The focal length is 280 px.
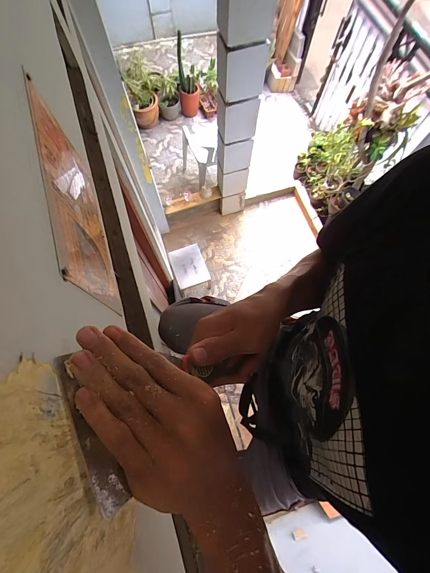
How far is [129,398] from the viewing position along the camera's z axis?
0.594ft

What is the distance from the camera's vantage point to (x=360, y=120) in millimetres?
2104

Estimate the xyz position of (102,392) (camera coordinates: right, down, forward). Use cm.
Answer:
(-7.1, 6.8, 17.8)

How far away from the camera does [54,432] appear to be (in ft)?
0.51

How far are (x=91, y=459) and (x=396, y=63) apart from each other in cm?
291.9

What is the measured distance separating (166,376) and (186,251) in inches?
96.86

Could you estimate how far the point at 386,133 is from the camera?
6.854ft

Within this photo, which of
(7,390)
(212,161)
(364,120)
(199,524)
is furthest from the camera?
(212,161)

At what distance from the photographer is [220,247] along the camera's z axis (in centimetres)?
289.1

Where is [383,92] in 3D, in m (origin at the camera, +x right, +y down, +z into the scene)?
(1.230, -1.417, 2.044)

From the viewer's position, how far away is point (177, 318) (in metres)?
0.67

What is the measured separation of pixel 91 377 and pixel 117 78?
170.0cm

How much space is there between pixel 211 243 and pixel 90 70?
1.80 m

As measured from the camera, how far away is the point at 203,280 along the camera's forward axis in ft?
8.54

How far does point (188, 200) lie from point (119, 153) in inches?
39.21

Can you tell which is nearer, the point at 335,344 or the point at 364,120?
the point at 335,344

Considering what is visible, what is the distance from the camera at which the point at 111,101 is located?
1.47 m

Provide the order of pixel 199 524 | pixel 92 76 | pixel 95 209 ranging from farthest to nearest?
pixel 92 76, pixel 95 209, pixel 199 524

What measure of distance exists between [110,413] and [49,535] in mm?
60

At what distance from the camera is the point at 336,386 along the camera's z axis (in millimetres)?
280

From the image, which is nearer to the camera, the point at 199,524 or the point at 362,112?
the point at 199,524

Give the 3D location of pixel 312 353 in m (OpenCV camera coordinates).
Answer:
(0.126, 0.086, 0.360)

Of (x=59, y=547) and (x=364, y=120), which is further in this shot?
(x=364, y=120)
